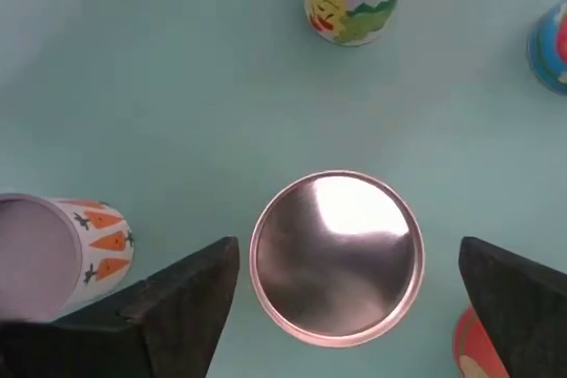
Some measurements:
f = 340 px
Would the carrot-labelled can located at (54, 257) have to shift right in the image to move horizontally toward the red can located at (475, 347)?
yes
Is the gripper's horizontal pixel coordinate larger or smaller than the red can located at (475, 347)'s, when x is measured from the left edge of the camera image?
smaller
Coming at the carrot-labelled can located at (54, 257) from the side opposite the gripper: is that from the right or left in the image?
left
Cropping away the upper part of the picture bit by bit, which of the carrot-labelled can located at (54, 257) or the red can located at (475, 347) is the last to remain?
the red can
